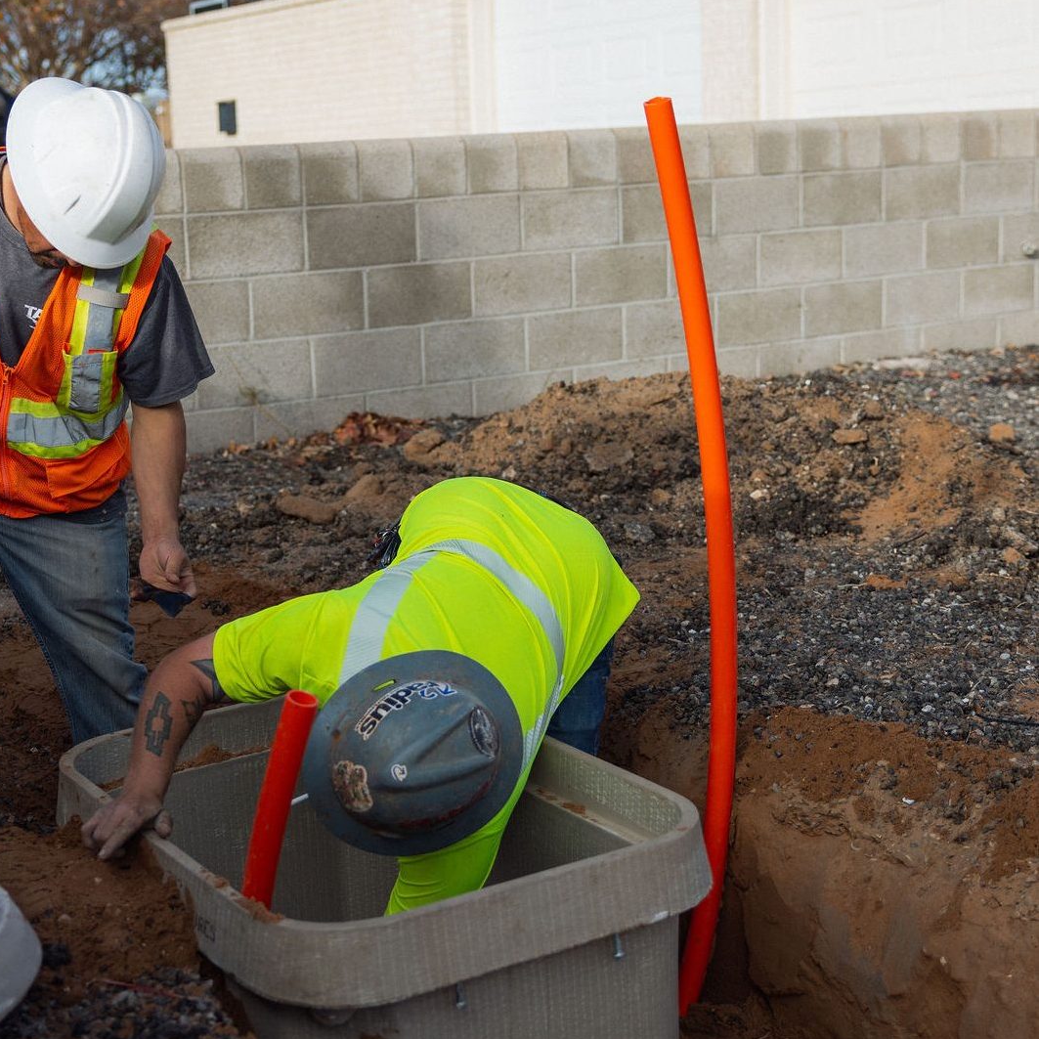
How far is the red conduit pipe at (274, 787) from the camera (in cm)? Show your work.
Endpoints: (302, 692), (253, 901)
Physical size ≈ 35.3 cm
Apparent size = √((302 - 253)² + (901 - 692)²) = 215 px
Focal length ≈ 1540 px
Depth = focal length × physical size / apparent size = 1540 × 35.3 / 215 = 252.8 cm
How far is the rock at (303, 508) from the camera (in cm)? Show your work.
Endpoints: (273, 502), (338, 514)
Physical size ≈ 25.9 cm
Apparent size = √((338 - 273)² + (514 - 502)²) = 66 px
Depth = focal length × physical size / apparent size = 1540 × 25.9 / 66 = 604.3 cm
